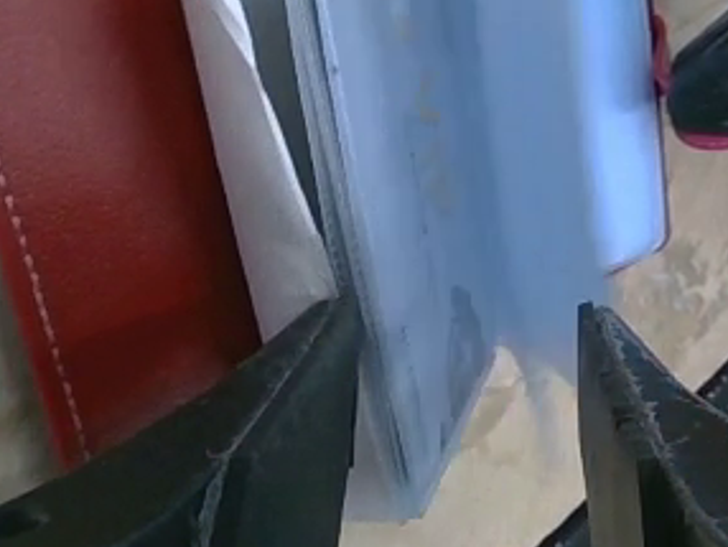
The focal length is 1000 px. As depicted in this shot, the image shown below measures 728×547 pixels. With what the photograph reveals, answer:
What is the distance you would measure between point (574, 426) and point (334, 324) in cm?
13.3

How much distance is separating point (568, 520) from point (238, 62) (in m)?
0.17

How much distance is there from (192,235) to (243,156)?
0.089ft

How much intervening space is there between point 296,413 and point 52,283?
2.46 inches

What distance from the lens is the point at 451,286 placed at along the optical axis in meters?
0.17

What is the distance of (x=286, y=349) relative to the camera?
0.12 meters

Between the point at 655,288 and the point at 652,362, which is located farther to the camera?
the point at 655,288

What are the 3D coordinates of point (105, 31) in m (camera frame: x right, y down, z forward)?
(-0.038, -0.036, 0.152)

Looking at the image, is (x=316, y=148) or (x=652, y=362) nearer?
(x=652, y=362)

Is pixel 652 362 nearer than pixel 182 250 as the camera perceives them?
Yes

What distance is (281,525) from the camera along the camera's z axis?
0.329 feet

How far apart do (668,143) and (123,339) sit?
15.5cm

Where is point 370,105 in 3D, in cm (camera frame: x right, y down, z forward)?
(0.1, -2.4, 14.2)

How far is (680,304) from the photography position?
0.898 ft

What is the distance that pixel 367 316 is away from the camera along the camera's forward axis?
151 millimetres

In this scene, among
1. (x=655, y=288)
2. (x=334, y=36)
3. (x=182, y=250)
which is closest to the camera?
(x=334, y=36)

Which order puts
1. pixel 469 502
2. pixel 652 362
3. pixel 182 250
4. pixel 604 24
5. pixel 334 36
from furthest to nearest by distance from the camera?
pixel 469 502
pixel 604 24
pixel 182 250
pixel 334 36
pixel 652 362

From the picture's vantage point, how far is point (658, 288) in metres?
0.26

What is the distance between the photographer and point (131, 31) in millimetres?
154

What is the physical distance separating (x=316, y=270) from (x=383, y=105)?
0.03m

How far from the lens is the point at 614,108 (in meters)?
0.21

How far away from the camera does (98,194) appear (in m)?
0.16

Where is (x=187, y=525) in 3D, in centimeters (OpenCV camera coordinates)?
(-1.3, 1.8, 7.8)
